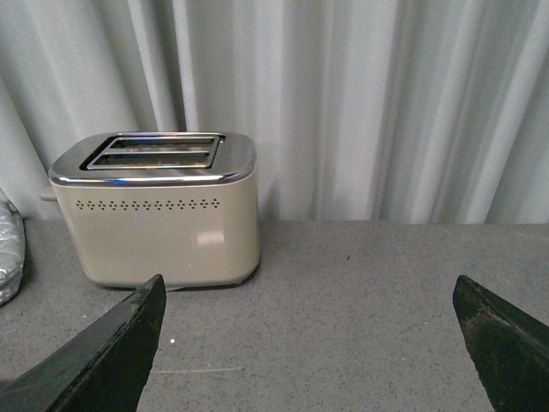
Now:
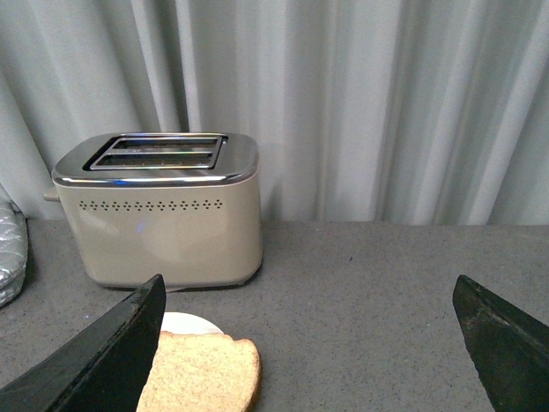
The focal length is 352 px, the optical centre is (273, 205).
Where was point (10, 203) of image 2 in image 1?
[7, 203]
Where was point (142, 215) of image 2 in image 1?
[139, 215]
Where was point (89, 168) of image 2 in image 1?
[86, 168]
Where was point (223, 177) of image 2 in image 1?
[220, 177]
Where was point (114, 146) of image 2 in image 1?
[112, 146]
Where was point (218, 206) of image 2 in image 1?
[216, 205]
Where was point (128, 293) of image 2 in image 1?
[127, 293]
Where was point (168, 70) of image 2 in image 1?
[165, 69]
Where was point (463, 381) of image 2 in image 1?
[460, 379]
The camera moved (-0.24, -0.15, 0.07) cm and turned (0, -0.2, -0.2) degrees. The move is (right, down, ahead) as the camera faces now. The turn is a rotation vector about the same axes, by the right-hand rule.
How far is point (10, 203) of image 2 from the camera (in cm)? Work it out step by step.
Match in image 1: (7, 203)
Lens distortion: small
Without the rotation = (7, 203) rotated by (0, 0.2, 0.2) degrees = (9, 202)
Shift in x = 9 − 10 = -1 px, too small to triangulate
Estimated depth ≈ 63.4 cm
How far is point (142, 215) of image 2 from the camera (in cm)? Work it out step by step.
Match in image 1: (139, 215)
Lens distortion: small
Without the rotation = (139, 215) rotated by (0, 0.2, 0.2) degrees = (140, 215)
Shift in x = 140 − 142 = -2 px, too small to triangulate
Estimated depth ≈ 41.6 cm
